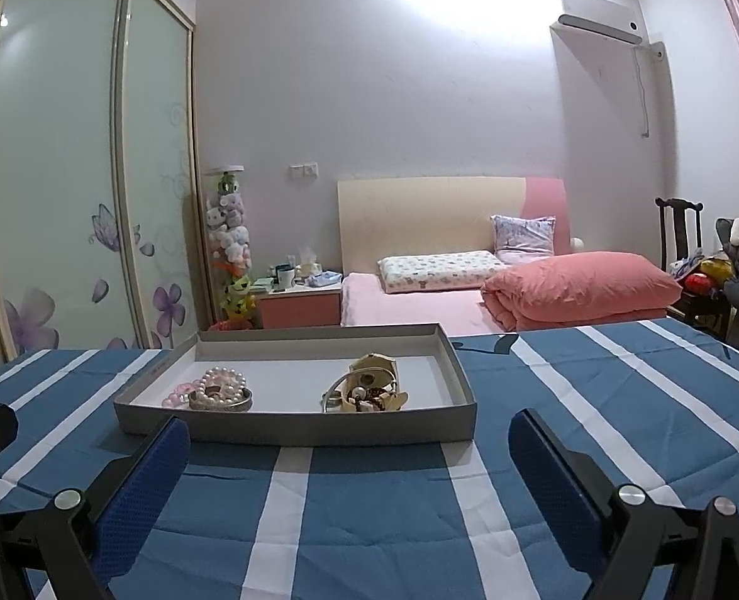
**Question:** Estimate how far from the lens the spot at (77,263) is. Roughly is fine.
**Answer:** ~111cm

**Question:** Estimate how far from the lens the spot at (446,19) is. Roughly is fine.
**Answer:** ~202cm

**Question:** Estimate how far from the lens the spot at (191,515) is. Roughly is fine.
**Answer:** ~21cm

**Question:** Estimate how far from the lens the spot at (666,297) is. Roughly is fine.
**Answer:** ~111cm

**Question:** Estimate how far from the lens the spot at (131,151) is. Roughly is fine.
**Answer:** ~142cm

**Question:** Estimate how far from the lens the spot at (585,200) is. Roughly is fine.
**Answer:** ~232cm

